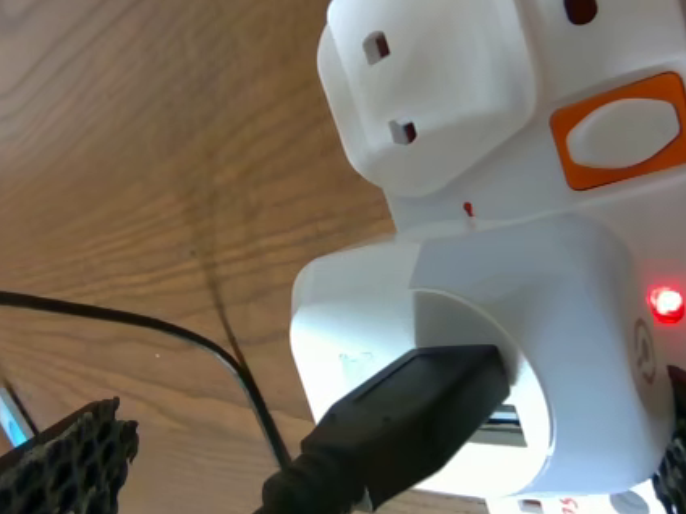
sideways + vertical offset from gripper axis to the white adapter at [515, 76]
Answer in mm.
The gripper should go 27 millimeters right and 58 millimeters up.

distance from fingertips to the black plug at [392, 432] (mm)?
Close to 38 millimeters.

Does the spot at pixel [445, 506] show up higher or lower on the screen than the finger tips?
The spot at pixel [445, 506] is lower in the 2D image.

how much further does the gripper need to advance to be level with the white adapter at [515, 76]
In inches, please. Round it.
Looks like 1 inch.

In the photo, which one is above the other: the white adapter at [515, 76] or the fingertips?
In the photo, the white adapter at [515, 76] is above the fingertips.

